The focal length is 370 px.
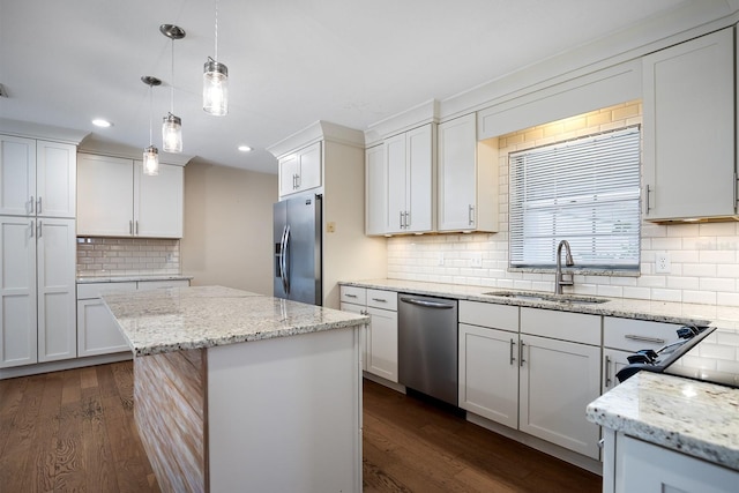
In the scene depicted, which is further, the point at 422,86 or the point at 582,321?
the point at 422,86

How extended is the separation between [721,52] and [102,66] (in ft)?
11.4

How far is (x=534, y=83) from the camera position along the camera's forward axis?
8.18ft

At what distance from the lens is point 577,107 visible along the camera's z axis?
7.59ft

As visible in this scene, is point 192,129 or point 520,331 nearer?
point 520,331

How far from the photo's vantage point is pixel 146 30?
2.03 m

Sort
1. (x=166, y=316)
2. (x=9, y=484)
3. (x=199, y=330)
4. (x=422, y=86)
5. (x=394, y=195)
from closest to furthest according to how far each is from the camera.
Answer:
(x=199, y=330) → (x=166, y=316) → (x=9, y=484) → (x=422, y=86) → (x=394, y=195)

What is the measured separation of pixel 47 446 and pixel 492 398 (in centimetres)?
281

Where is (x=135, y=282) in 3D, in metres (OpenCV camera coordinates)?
(-2.58, 0.40, 4.11)

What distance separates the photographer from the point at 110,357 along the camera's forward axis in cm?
414

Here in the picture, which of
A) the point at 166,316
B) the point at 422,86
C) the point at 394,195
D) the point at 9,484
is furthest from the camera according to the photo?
the point at 394,195

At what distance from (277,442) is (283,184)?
3286 mm

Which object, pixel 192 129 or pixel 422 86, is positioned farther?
pixel 192 129

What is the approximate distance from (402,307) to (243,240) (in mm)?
3295

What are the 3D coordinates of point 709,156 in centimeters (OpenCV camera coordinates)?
(165, -44, 180)

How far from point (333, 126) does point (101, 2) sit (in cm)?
200

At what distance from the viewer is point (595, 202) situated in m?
2.50

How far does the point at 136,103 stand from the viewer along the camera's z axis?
3016 millimetres

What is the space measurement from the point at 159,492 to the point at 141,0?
2425 millimetres

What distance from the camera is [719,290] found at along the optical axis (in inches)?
77.5

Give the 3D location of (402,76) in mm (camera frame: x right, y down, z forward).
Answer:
(231, -1189, 2605)

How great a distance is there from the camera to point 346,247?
12.3ft

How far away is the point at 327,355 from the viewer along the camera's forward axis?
1.52 m
